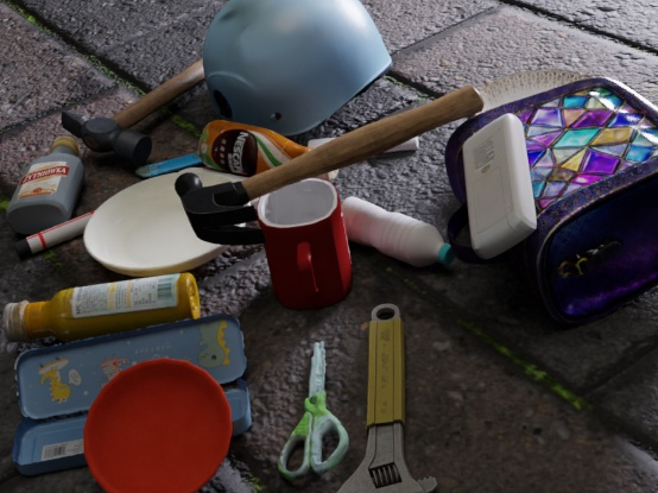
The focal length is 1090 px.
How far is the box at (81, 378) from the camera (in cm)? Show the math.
Edges: (14, 438), (250, 395)
True size across the view ≈ 21.1 cm
Size in pixels = √((250 − 14)² + (438 − 395)²) = 240 px
Depth = focal length × true size ÷ size in pixels = 1090 × 21.1 ÷ 240 = 95.8 cm
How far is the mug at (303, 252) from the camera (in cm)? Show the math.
Edges: (293, 183), (321, 308)
True size across the view ≈ 12.3 cm
Size in pixels = √((321 − 293)² + (308 − 183)²) = 128 px
Depth = focal length × true size ÷ size in pixels = 1090 × 12.3 ÷ 128 = 104.7 cm
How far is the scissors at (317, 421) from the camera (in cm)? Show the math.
Edges: (324, 345), (283, 478)
True size across the view ≈ 11.7 cm
Size in pixels = √((324 − 283)² + (478 − 345)²) = 139 px
Depth = focal length × true size ÷ size in pixels = 1090 × 11.7 ÷ 139 = 91.7 cm
